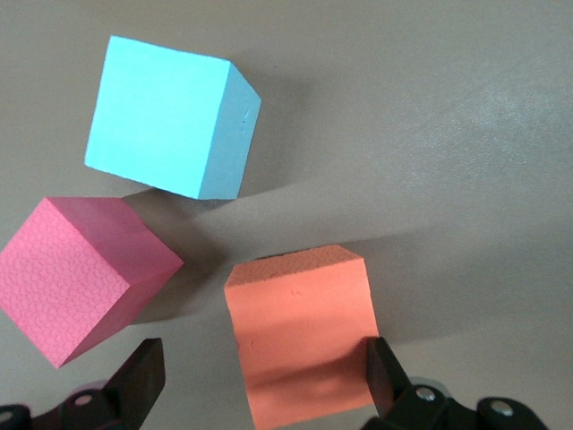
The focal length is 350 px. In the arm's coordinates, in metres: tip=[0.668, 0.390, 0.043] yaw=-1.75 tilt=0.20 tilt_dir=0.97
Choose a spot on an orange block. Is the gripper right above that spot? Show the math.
Orange block: pixel (303, 318)
Where the gripper would land: (265, 342)
Offset right in the picture ≈ 0.020 m
Offset up in the picture ≈ 0.018 m
Picture right, in the arm's axes = (cos(yaw), sin(yaw)) = (cos(-1.75), sin(-1.75)) = (-0.178, -0.984)
Picture up, in the arm's axes = (-sin(yaw), cos(yaw)) = (0.984, -0.178)
Move = offset right × picture right + offset up × picture up = 0.020 × (-0.178, -0.984) + 0.018 × (0.984, -0.178) = (0.014, -0.023) m
New position = tip + move = (0.668, 0.390) + (0.014, -0.023) = (0.682, 0.367) m
Length of the move = √(0.014² + (-0.023)²) = 0.027 m
Lined up (within 0.02 m)? 0.027 ≥ 0.02, so no
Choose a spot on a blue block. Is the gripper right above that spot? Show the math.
Blue block: pixel (175, 114)
Where the gripper would land: (265, 342)
Offset right in the picture ≈ -0.037 m
Offset up in the picture ≈ 0.107 m
Picture right, in the arm's axes = (cos(yaw), sin(yaw)) = (cos(-1.75), sin(-1.75)) = (-0.178, -0.984)
Picture up, in the arm's axes = (-sin(yaw), cos(yaw)) = (0.984, -0.178)
Move = offset right × picture right + offset up × picture up = -0.037 × (-0.178, -0.984) + 0.107 × (0.984, -0.178) = (0.112, 0.017) m
New position = tip + move = (0.668, 0.390) + (0.112, 0.017) = (0.780, 0.407) m
Length of the move = √(0.112² + 0.017²) = 0.113 m
Lined up (within 0.02 m)? 0.113 ≥ 0.02, so no
